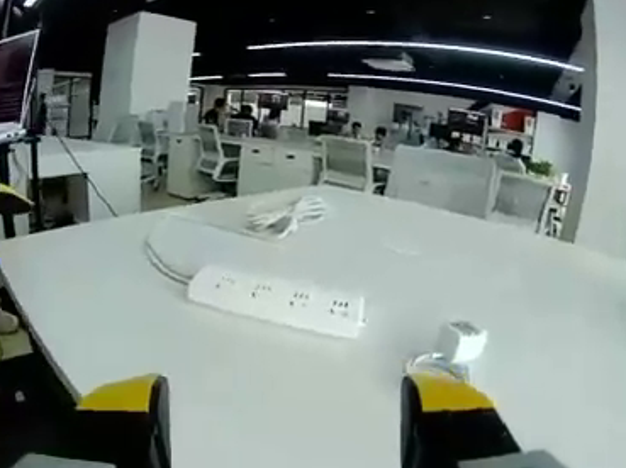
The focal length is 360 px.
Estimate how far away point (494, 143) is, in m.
4.428
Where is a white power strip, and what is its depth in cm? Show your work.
Pixel: (273, 299)
Edges: (191, 282), (364, 319)
Size in pixels = sqrt((364 - 191)^2 + (319 - 282)^2) = 177 px
Physical size ≈ 20.3 cm
Depth = focal length * physical size / size in pixels = 360 * 20.3 / 177 = 41.3 cm
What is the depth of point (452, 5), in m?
3.137
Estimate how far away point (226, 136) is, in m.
3.697
